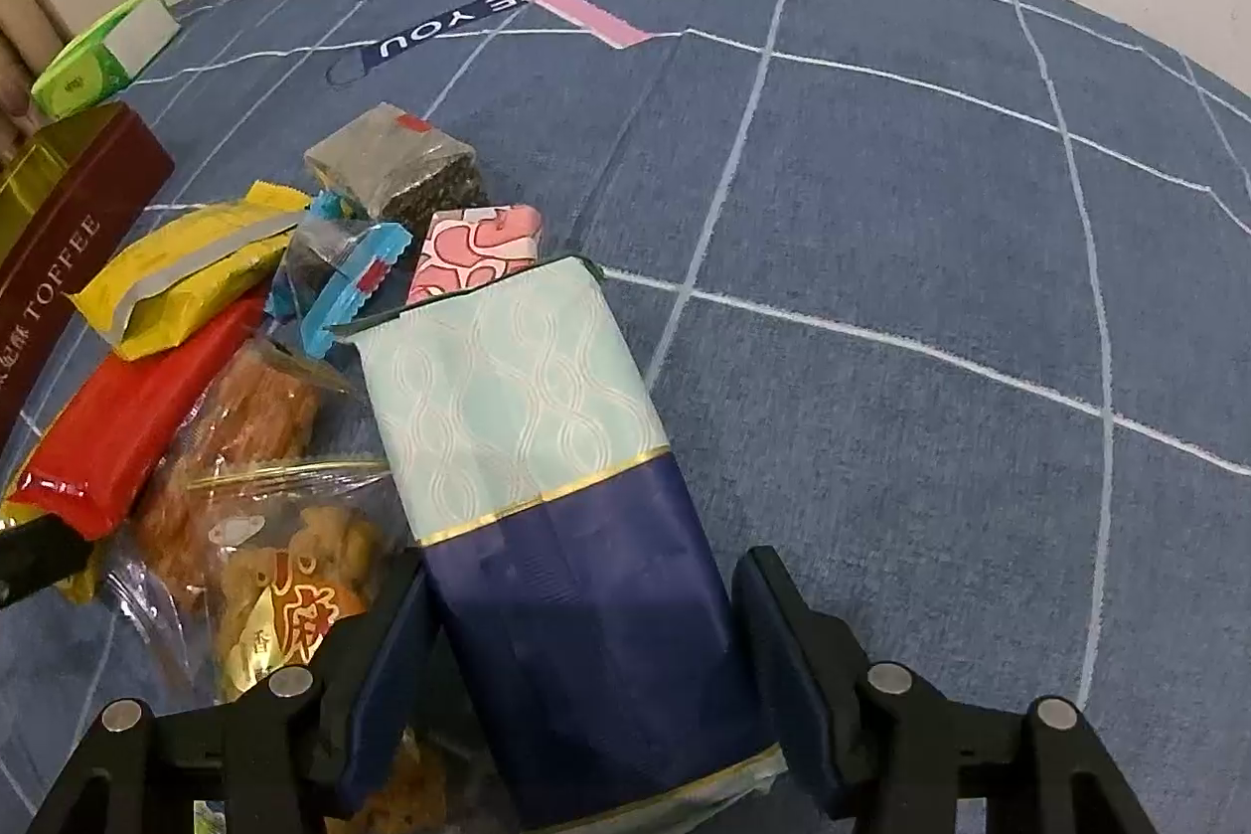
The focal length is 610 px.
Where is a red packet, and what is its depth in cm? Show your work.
Pixel: (470, 246)
Edge pixels: (419, 259), (541, 229)
Size in the image = sqrt((541 - 419)^2 + (259 - 229)^2) = 126 px
True size ≈ 3.2 cm
Distance = focal length * true size / size in the image = 610 * 3.2 / 126 = 15.5 cm
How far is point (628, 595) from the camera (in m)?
0.104
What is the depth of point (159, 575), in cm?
12.9
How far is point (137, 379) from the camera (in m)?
0.155
